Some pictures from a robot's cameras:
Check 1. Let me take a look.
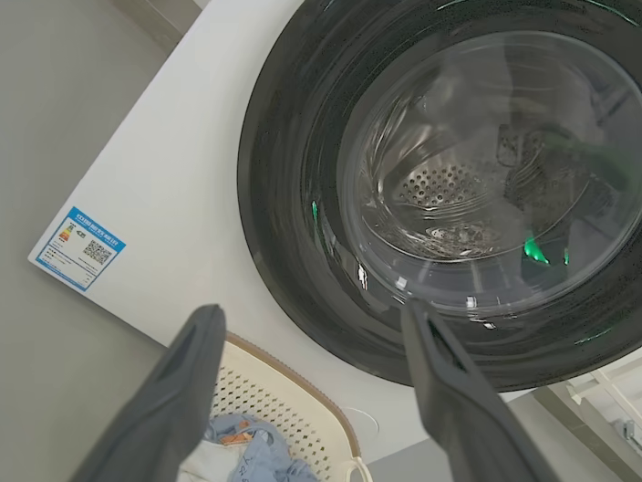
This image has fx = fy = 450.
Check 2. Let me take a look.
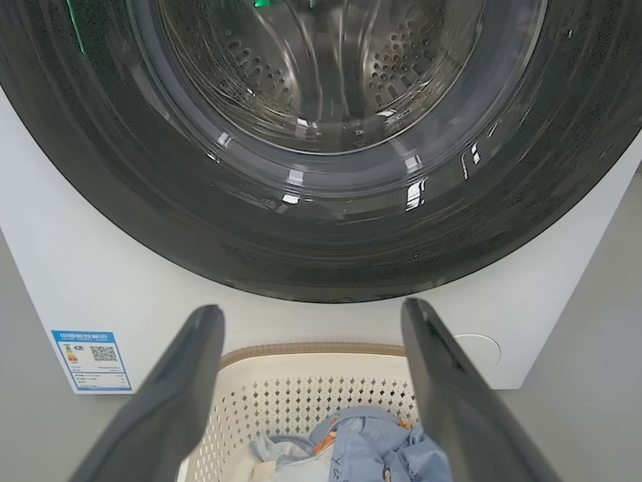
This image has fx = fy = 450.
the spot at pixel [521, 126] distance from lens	350 millimetres
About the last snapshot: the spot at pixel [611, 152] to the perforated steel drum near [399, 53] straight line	185 millimetres
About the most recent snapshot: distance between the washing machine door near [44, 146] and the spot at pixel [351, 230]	248 millimetres
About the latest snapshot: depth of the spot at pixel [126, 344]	499 millimetres
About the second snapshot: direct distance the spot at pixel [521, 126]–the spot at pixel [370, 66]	136 millimetres
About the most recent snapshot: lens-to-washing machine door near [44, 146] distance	335 millimetres
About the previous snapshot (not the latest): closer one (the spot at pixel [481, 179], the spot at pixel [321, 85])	the spot at pixel [321, 85]
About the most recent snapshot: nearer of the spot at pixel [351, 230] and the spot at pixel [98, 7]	the spot at pixel [98, 7]
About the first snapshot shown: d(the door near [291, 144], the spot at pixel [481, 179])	215 millimetres
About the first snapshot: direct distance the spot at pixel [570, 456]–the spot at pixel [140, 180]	1688 millimetres
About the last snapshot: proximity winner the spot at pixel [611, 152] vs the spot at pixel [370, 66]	the spot at pixel [611, 152]
